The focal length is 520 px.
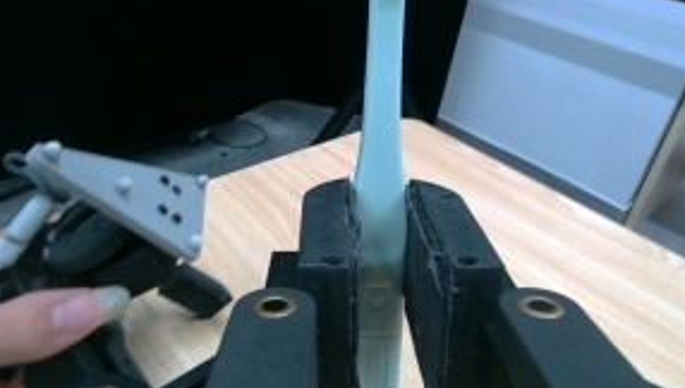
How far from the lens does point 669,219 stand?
64.80 inches

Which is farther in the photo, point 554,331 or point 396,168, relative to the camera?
point 396,168

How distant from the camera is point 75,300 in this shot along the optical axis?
202mm

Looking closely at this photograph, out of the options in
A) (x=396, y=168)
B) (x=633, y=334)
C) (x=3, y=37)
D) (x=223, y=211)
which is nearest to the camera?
(x=396, y=168)

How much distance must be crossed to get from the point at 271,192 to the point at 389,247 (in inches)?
14.32

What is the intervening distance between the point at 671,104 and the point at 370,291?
1.519 m

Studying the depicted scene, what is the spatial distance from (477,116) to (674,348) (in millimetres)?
1466

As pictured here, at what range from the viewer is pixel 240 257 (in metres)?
0.380

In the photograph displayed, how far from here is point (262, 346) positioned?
63 millimetres

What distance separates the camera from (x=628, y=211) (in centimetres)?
151.3

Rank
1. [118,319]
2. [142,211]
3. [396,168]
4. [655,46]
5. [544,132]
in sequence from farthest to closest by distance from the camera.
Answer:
[544,132], [655,46], [118,319], [142,211], [396,168]

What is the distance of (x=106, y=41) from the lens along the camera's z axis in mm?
1258

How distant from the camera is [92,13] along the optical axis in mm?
1201

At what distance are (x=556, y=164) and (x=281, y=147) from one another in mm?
907

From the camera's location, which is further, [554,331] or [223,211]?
[223,211]

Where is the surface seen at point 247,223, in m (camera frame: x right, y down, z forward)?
(-0.075, 0.024, 0.414)

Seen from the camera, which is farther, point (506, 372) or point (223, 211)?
point (223, 211)

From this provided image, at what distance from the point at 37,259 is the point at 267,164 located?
29.1cm

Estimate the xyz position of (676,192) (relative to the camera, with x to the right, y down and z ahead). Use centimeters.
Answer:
(111.4, -0.4, 174.4)

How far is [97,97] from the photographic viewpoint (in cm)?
131.9

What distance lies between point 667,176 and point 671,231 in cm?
19.3

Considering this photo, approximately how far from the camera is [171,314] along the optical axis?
12.89 inches

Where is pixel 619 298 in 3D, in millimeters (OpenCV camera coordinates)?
(203, 77, 384)
